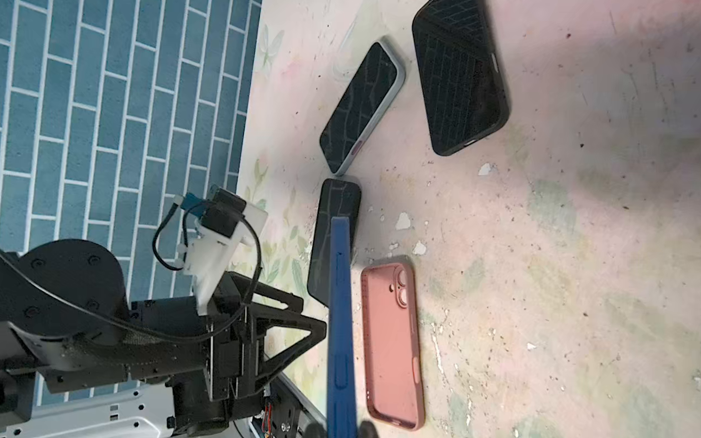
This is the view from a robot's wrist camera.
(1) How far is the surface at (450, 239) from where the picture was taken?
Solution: 350 mm
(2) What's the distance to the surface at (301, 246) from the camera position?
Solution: 549 mm
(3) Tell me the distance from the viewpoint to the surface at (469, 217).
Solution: 337 mm
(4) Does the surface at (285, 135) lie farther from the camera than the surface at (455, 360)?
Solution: Yes
